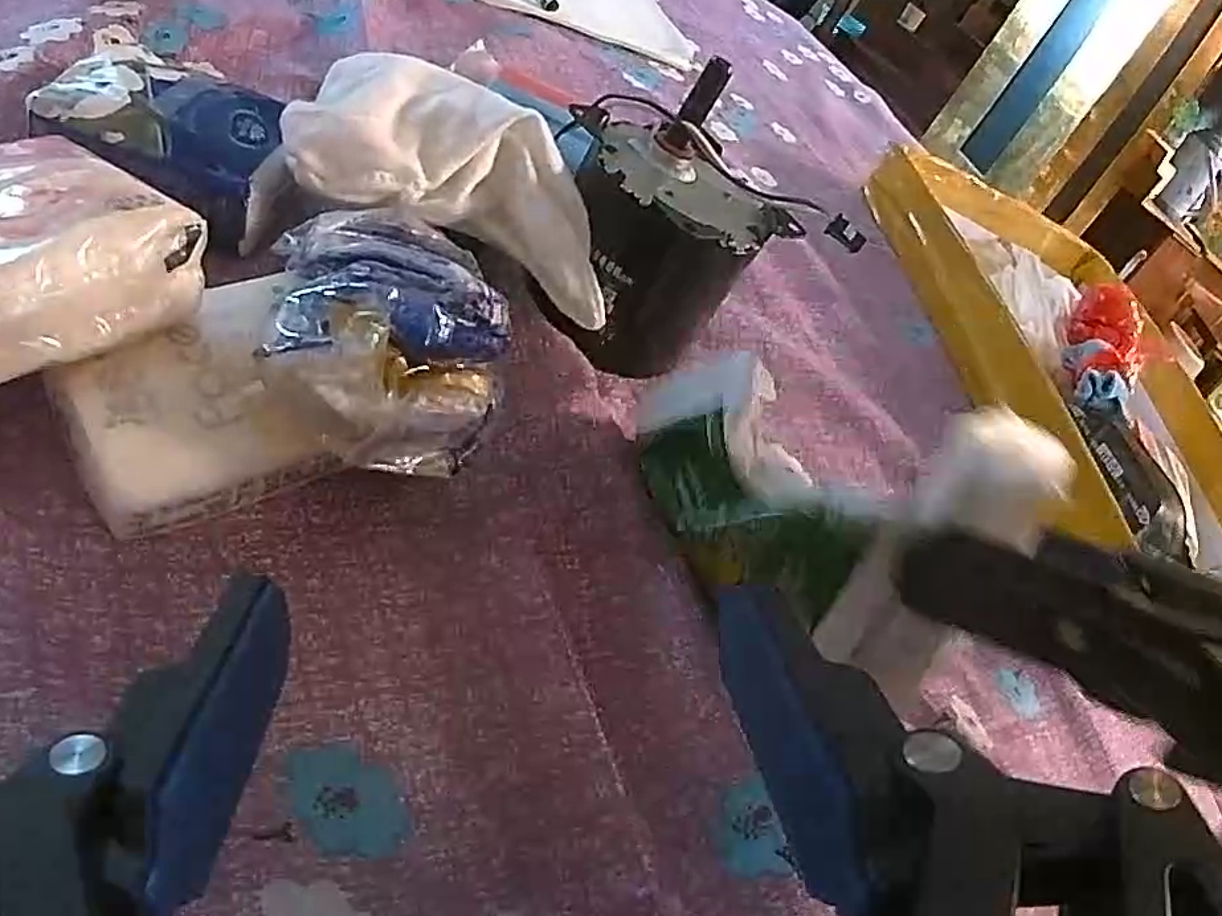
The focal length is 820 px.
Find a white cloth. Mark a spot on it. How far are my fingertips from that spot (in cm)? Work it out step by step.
Where the fingertips would meet: pixel (503, 588), depth ~ 13.1 cm
White cloth: pixel (392, 130), depth ~ 19.9 cm
Forward = object depth - fingertip depth = 19.9 - 13.1 = 6.8 cm
Right of the fingertips ~ -2.8 cm
Down from the fingertips ~ -9.7 cm
Distance = sqrt(forward**2 + right**2 + down**2) = sqrt(6.8**2 + (-2.8)**2 + (-9.7)**2) = 12.2 cm
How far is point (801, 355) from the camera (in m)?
0.289
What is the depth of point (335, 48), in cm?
30.7
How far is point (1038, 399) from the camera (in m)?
0.289
